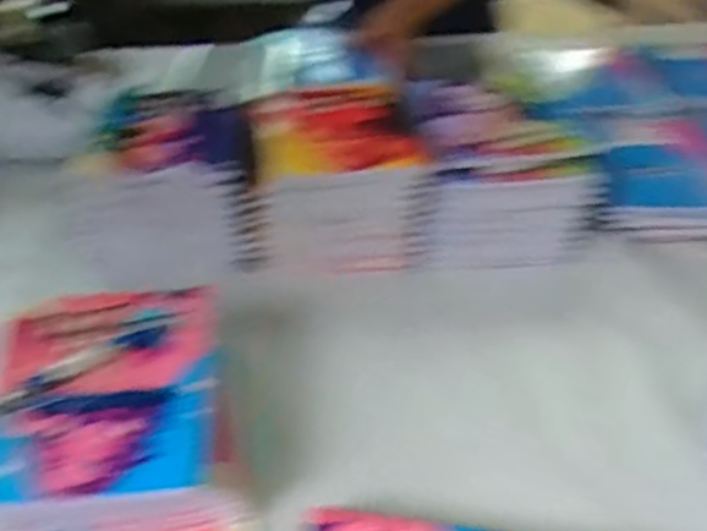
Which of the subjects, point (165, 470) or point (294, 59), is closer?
point (165, 470)

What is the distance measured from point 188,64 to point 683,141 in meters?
0.709

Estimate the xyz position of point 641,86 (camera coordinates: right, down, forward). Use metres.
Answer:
(0.382, -0.237, 0.982)

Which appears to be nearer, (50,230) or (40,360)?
(40,360)

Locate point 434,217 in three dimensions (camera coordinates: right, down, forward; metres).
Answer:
(0.079, -0.047, 0.716)

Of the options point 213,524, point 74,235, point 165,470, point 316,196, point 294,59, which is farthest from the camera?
point 294,59

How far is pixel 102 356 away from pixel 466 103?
0.477 metres

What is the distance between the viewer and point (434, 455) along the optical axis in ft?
1.795

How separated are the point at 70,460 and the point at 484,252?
429 mm

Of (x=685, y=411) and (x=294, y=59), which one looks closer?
(x=685, y=411)

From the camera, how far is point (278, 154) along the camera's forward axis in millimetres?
713

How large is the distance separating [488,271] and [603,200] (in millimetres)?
128

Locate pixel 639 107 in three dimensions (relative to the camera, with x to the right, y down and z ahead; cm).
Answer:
(34.7, -19.2, 90.0)

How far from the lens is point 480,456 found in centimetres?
54.8

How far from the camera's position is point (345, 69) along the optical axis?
124.5 centimetres

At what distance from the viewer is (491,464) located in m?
0.544

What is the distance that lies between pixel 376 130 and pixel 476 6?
767 millimetres

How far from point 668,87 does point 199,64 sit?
2.222 feet

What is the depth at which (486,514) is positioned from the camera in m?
0.515

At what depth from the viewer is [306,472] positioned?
52.4cm

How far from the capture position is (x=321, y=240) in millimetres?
731

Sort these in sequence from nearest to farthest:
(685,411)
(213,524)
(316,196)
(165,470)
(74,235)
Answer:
(165,470) → (213,524) → (685,411) → (316,196) → (74,235)

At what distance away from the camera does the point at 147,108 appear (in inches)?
31.75
